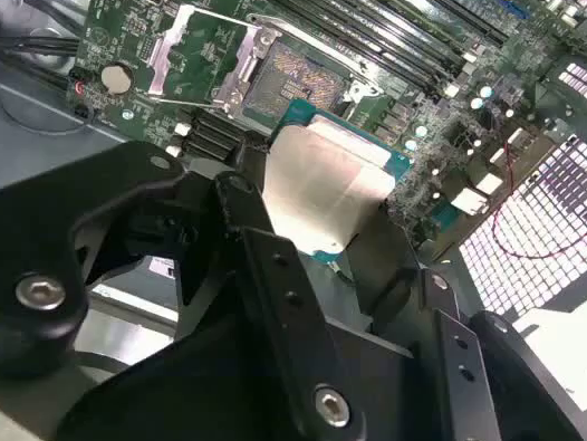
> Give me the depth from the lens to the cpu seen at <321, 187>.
About 14.2 centimeters.
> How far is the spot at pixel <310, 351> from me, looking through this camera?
About 6.8 centimeters.
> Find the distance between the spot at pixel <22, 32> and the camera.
About 30.3 centimeters.
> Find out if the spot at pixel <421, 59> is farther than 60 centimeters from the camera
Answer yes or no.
No.
